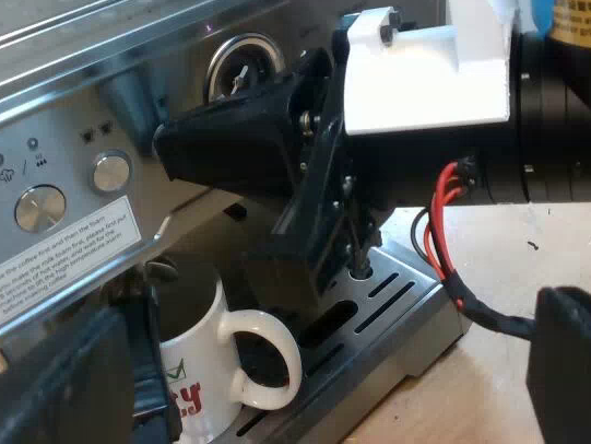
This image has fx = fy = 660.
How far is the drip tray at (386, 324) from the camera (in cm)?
46.5
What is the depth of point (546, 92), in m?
0.19
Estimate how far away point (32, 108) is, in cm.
23.3
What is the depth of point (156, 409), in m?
0.26
